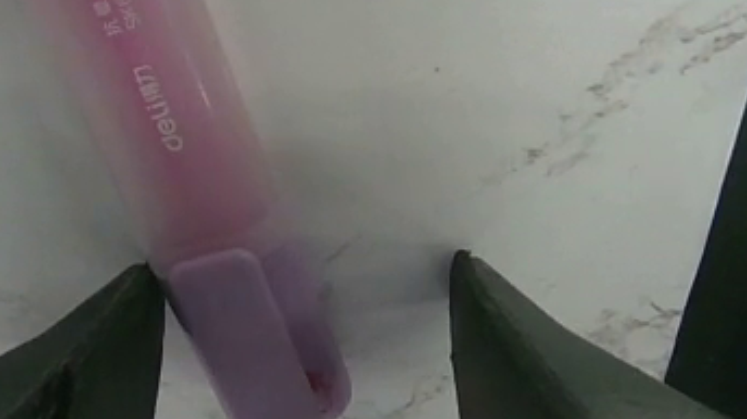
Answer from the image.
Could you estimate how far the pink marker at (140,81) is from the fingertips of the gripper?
4.9 centimeters.
